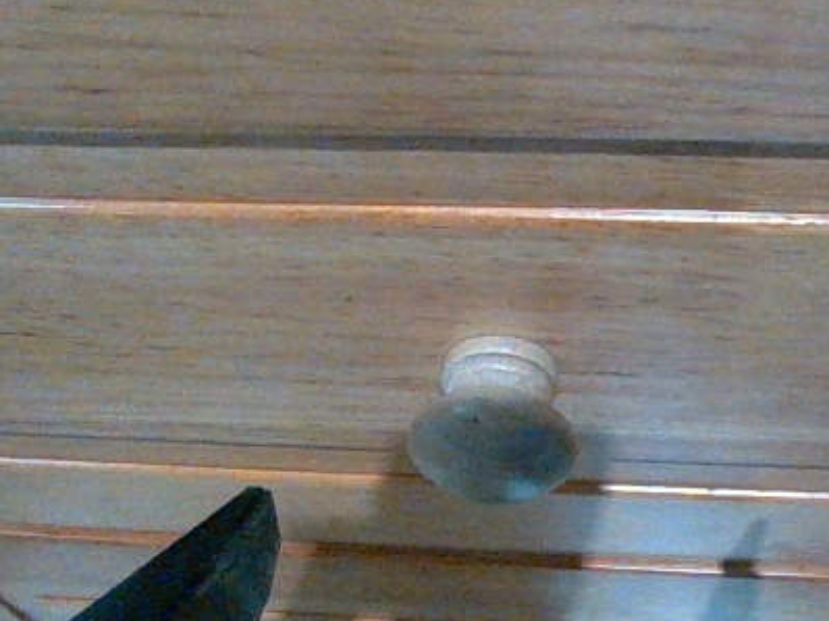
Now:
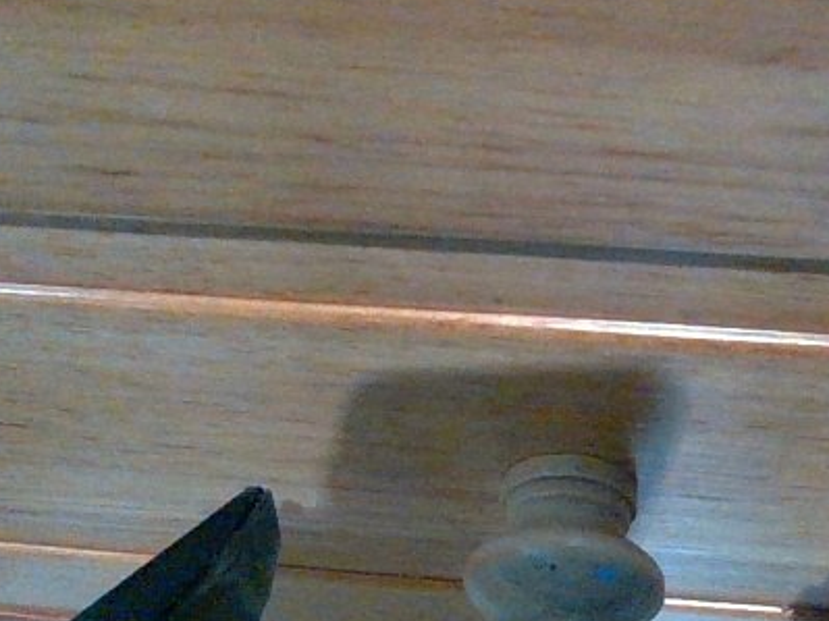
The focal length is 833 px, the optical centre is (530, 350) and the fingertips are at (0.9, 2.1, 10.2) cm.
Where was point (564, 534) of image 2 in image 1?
[487, 395]
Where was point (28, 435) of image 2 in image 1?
[35, 343]
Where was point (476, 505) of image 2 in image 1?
[429, 393]
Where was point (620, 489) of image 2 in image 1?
[539, 363]
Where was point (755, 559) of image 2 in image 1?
[671, 435]
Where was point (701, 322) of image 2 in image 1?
[583, 204]
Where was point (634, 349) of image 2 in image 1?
[532, 231]
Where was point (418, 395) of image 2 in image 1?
[360, 284]
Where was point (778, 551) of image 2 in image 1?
[689, 426]
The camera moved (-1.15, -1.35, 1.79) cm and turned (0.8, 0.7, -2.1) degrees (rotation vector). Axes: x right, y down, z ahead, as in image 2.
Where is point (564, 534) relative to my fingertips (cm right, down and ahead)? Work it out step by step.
Match in image 1: (487, 395)
Lens distortion: small
With the camera's turn undone = (487, 395) rotated by (-0.8, -0.7, 2.1) degrees = (475, 405)
Shift in y = 405 − 534 = -129 px
Pixels from centre = 405 − 350 = 55 px
Depth = (focal length × move down − pixels from centre × move ahead) ÷ shift = (833 × (-1.35) − 55 × 1.79) ÷ (-129) = (-1124.55 − 98.45) ÷ (-129) = -1223 ÷ (-129) = 9.5 cm
Right of the camera = (x − centre x) × depth ÷ focal length = (564 − 530) × 9.5 ÷ 833 = 0.4 cm
Down from the camera = (y − centre y) × depth ÷ focal length = (534 − 350) × 9.5 ÷ 833 = 2.1 cm
Offset = (right, down, depth) − fingertips = (0.4, 2.1, 9.5) − (0.9, 2.1, 10.2) = (-0.5, 0.0, -0.7) cm
Would the fingertips close on that exact spot? yes
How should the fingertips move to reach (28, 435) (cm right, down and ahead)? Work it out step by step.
Match in image 1: (35, 343)
Lens distortion: small
With the camera's turn undone = (35, 343) rotated by (-0.8, -0.7, 2.1) degrees = (22, 336)
Shift in y = 336 − 435 = -99 px
Pixels from centre = 336 − 350 = -14 px
Depth = (focal length × move down − pixels from centre × move ahead) ÷ shift = (833 × (-1.35) − (-14) × 1.79) ÷ (-99) = (-1124.55 − (-25.06)) ÷ (-99) = -1099.49 ÷ (-99) = 11.1 cm
Right of the camera = (x − centre x) × depth ÷ focal length = (28 − 530) × 11.1 ÷ 833 = -6.7 cm
Down from the camera = (y − centre y) × depth ÷ focal length = (435 − 350) × 11.1 ÷ 833 = 1.1 cm
Offset = (right, down, depth) − fingertips = (-6.7, 1.1, 11.1) − (0.9, 2.1, 10.2) = (-7.6, -1.0, 0.9) cm
Would the fingertips close on that exact spot? no
